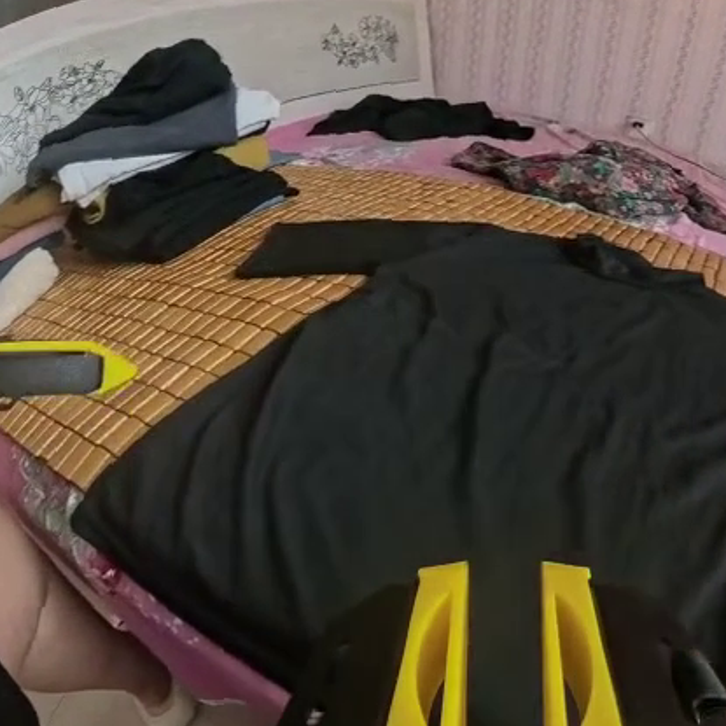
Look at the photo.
sensor-to-pixel (242,621) distance: 31.8 cm
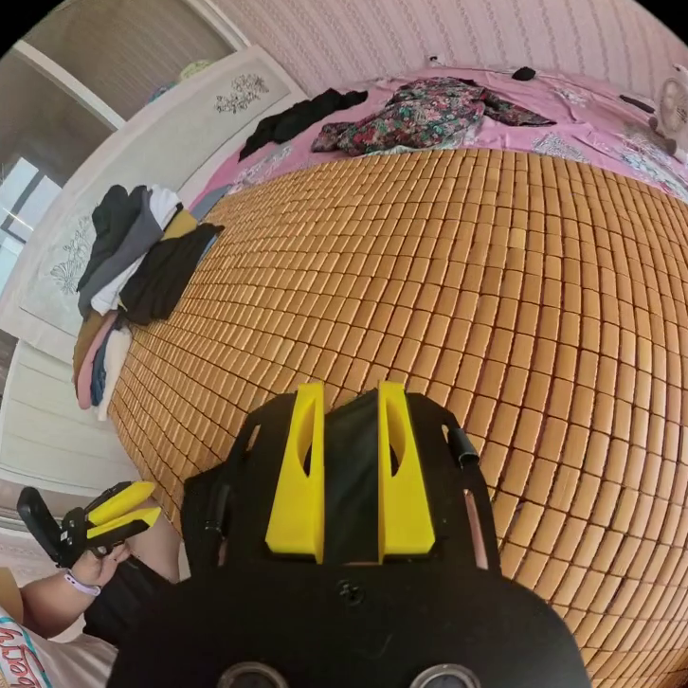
sensor-to-pixel (128,393) distance: 62.8 cm
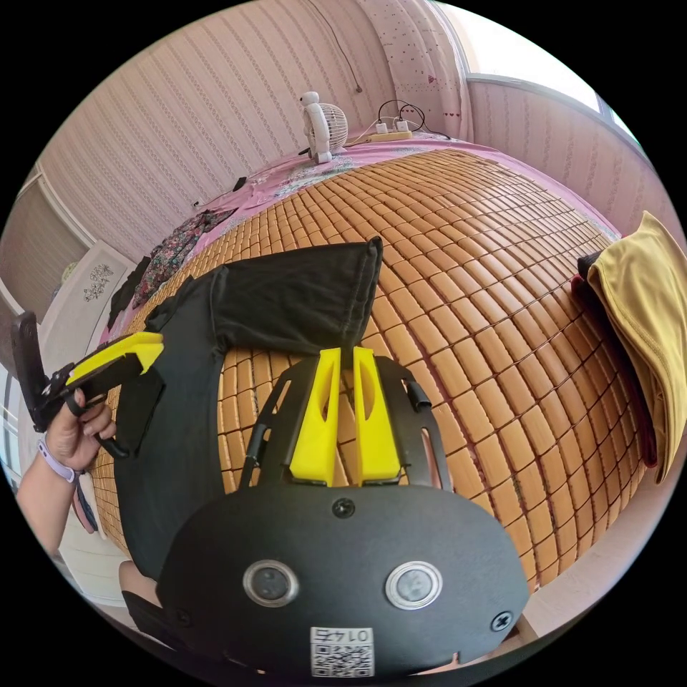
sensor-to-pixel (275,282) distance: 30.2 cm
